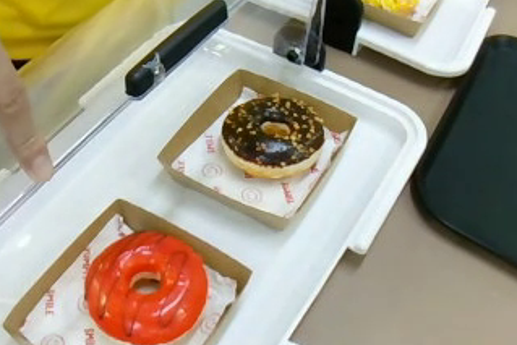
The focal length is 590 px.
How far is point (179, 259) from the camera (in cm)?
43.0
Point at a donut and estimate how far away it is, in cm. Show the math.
Location: (140, 319)
Endpoints: (85, 289), (206, 289)
Span in the image = 206 − 85 = 121 px
Physical span ≈ 8.9 cm
Depth = focal length × physical span ÷ span in the image = 590 × 8.9 ÷ 121 = 43.4 cm
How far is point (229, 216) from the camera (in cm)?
50.0
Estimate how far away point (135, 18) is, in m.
0.370
